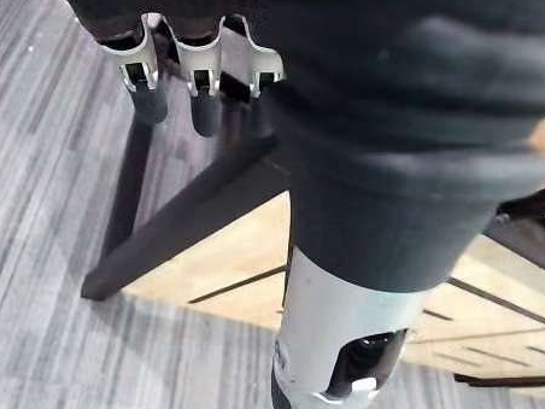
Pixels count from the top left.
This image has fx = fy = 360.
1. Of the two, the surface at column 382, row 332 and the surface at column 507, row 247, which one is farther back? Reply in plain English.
It would be the surface at column 507, row 247.
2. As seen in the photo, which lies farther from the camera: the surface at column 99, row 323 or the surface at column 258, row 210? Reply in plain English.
The surface at column 99, row 323 is further.
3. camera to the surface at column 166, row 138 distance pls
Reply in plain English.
That's 28 inches.
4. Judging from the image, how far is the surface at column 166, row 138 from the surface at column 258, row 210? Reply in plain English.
Best guess: 19 inches.
